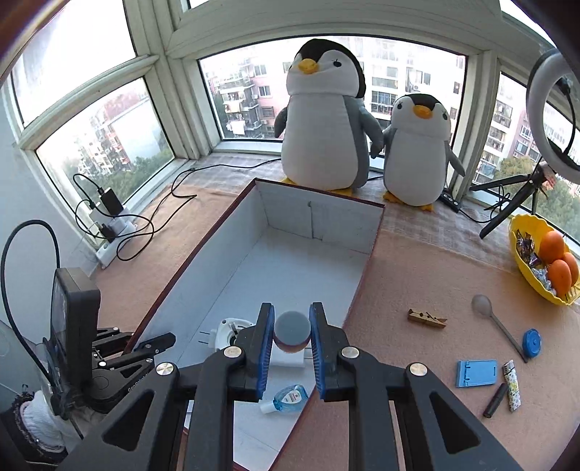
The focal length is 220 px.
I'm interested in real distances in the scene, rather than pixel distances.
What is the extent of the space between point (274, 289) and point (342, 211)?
143 mm

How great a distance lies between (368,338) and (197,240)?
1.096 ft

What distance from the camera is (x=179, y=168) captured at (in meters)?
0.591

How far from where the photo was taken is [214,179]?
1.713ft

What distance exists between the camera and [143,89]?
0.392 metres

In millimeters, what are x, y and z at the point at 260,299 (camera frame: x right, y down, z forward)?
(-42, 67, 306)

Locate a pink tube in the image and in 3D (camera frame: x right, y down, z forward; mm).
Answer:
(292, 332), at (1, 38, 102)

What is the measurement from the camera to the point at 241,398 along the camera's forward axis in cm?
6.3

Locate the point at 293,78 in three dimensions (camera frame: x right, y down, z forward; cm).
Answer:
(0.4, -29.1, 29.3)

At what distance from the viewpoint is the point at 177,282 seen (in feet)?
0.748

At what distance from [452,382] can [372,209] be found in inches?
9.93

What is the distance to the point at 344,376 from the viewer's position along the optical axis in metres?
0.068

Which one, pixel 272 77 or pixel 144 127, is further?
pixel 144 127

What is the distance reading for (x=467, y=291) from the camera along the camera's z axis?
262 mm

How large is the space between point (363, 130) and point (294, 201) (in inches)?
7.53

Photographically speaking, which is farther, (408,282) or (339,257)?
(339,257)

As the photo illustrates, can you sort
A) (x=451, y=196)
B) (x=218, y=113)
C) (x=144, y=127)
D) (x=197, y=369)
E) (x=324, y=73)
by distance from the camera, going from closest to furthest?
(x=197, y=369)
(x=324, y=73)
(x=451, y=196)
(x=144, y=127)
(x=218, y=113)

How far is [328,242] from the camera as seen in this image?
0.351 metres

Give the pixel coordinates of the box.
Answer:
(253, 261)
